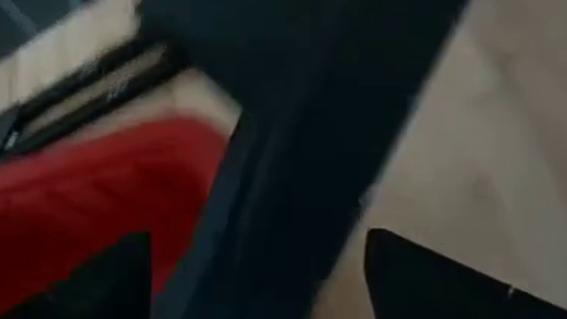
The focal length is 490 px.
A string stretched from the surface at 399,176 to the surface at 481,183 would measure 6 centimetres.
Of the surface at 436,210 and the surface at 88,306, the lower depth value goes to the surface at 88,306.
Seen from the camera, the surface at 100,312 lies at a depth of 7 centimetres.
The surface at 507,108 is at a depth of 41 centimetres.
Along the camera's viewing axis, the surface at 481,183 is 40 centimetres out.
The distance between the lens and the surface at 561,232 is 37 centimetres.
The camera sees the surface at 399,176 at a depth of 42 centimetres.
